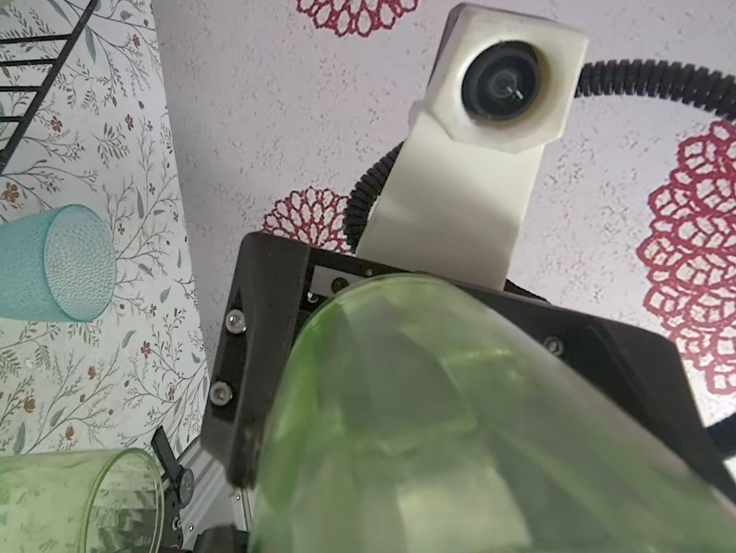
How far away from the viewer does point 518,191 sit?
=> ~164 mm
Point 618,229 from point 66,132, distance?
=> ~620 mm
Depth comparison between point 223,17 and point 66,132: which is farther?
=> point 223,17
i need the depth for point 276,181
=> ~709 mm
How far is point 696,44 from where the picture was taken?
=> ~622 mm
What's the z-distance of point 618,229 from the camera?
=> ~668 mm
